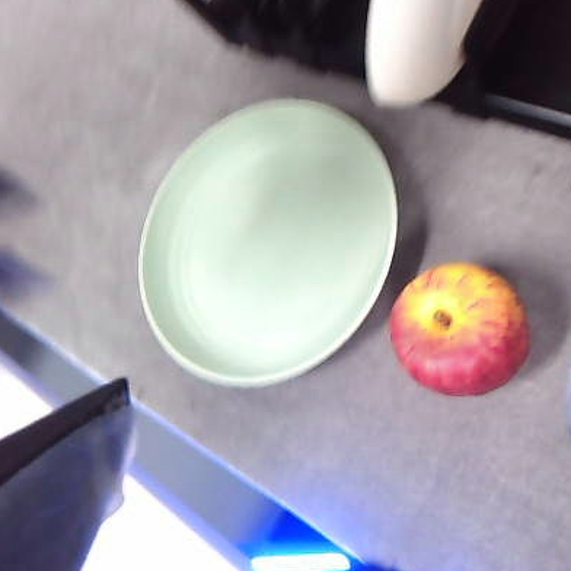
To measure how far the apple is from the gripper, holding the tape's zero end at the gripper, which way would the tape run as seen from the camera, right or left?
Answer: right
For someone looking through this camera's viewfinder, is the apple on their left or right?
Answer: right
